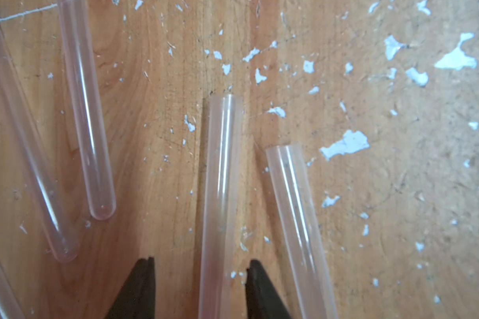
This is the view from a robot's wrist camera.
<question>In the camera view, which horizontal direction from the bare tube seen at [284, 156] is the gripper in?</question>
<answer>left</answer>
<question>As seen in this image, should the gripper go up or down to move toward the bare tube?</question>
<answer>up</answer>
